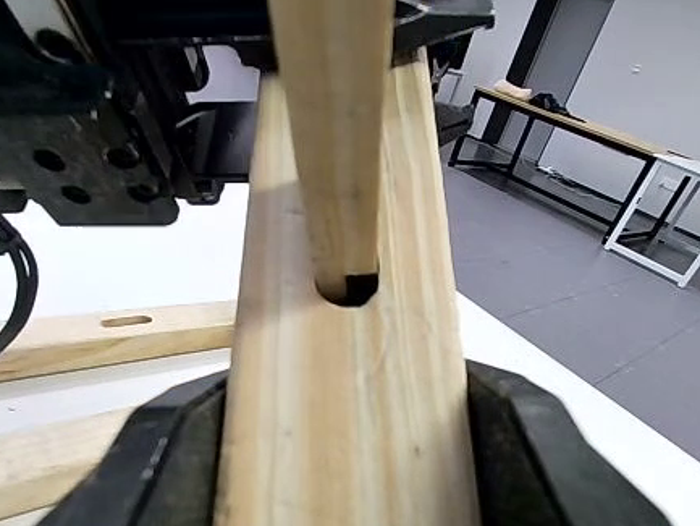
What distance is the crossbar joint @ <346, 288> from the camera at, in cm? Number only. 8.8
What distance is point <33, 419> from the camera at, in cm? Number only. 25.6
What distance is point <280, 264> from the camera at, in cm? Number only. 9.5
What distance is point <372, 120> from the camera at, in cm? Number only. 6.5
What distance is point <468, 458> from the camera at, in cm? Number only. 7.4
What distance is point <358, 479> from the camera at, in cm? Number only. 7.2
